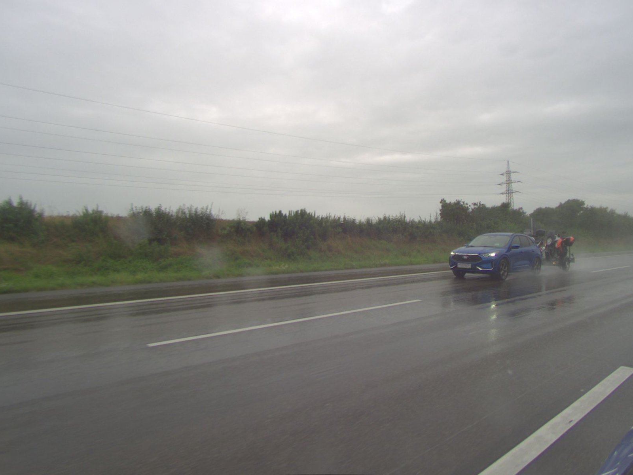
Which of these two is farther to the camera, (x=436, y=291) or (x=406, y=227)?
(x=406, y=227)

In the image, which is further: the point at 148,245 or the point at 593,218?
the point at 593,218

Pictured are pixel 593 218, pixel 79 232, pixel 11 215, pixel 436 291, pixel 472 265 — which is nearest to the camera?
pixel 436 291

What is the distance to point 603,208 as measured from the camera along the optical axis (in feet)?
186

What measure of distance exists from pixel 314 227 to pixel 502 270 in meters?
11.9

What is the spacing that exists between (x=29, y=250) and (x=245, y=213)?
9.37 meters

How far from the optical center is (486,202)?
38.8 m

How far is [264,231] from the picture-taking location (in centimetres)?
2114

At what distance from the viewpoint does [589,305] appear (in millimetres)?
8116

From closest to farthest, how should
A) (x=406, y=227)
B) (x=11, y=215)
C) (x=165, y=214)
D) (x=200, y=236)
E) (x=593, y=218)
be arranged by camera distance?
(x=11, y=215), (x=165, y=214), (x=200, y=236), (x=406, y=227), (x=593, y=218)

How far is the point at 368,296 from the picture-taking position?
9.53m

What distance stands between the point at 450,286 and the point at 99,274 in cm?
1166

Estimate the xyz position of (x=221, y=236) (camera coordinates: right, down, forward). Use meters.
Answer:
(-4.80, -0.08, 20.16)

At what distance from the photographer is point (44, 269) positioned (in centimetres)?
1342

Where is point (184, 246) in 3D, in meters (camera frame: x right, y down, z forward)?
(-5.82, 0.39, 17.57)

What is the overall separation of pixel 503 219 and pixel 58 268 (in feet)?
120

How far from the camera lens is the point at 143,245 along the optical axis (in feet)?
52.2

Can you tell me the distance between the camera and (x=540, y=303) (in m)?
8.40

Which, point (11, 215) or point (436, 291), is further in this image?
point (11, 215)

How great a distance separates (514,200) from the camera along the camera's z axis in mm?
40293

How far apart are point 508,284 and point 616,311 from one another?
4.06 metres

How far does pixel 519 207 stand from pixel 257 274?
35.3m

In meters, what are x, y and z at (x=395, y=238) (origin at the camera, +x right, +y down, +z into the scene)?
(5.41, 0.05, 26.87)
